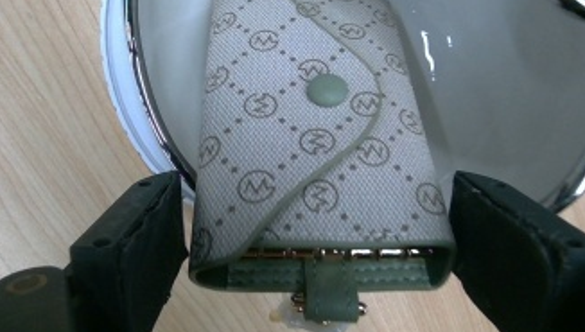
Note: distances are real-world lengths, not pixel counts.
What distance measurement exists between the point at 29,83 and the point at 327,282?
150 millimetres

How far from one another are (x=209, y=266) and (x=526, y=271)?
0.190 feet

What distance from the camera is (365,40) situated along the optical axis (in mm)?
104

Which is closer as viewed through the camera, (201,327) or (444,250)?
(444,250)

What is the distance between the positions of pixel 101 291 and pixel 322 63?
0.068 metres

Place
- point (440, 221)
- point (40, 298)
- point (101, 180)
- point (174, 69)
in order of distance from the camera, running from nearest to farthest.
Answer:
point (40, 298) < point (440, 221) < point (174, 69) < point (101, 180)

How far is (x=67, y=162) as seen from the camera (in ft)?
0.534

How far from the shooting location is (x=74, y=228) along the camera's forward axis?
166mm

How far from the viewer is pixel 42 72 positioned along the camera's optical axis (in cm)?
15.7

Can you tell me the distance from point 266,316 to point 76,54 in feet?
0.484

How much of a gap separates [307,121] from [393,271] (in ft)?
0.123

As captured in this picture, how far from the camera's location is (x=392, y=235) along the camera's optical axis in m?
0.076

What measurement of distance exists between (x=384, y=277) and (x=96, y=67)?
0.144 meters

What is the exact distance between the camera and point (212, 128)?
0.288 ft

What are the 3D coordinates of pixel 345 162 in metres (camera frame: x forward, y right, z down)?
(0.083, 0.011, -0.001)

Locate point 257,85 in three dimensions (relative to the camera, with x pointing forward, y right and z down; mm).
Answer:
(92, -8, -19)

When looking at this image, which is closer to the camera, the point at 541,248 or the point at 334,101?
the point at 541,248

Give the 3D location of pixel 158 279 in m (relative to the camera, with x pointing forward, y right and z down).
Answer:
(0.079, -0.027, 0.023)

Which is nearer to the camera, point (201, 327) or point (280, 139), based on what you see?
point (280, 139)

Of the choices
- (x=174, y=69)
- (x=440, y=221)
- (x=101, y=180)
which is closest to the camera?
(x=440, y=221)

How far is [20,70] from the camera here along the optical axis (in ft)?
0.507

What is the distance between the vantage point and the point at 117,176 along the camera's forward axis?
16.8 centimetres

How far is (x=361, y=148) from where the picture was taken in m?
0.085
